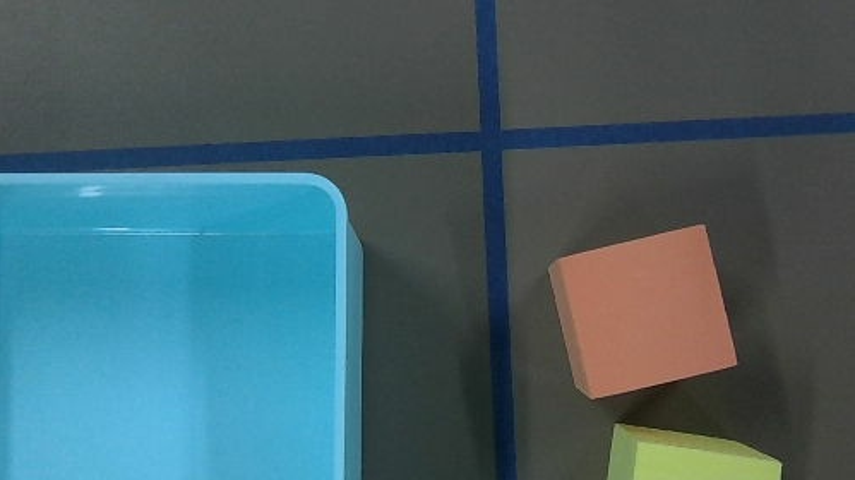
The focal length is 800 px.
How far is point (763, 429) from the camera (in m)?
0.387
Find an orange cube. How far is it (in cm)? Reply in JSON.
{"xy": [643, 318], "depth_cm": 33.1}
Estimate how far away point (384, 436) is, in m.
0.392
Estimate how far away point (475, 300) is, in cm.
39.2
